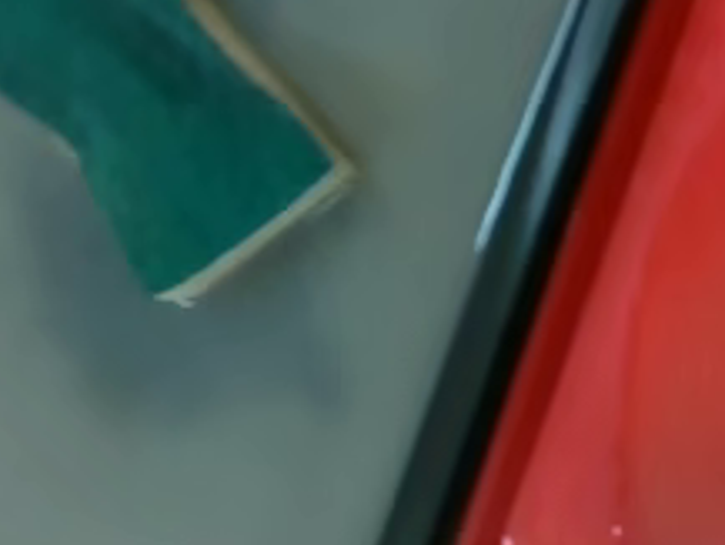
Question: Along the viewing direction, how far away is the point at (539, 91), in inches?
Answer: 11.2 inches

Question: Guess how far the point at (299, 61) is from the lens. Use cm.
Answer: 29.1 centimetres

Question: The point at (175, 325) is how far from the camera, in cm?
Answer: 30.0 centimetres

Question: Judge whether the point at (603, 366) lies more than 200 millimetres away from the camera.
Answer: yes

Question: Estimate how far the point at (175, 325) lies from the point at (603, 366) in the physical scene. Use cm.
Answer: 11.3 centimetres

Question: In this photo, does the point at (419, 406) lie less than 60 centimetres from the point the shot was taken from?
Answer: yes

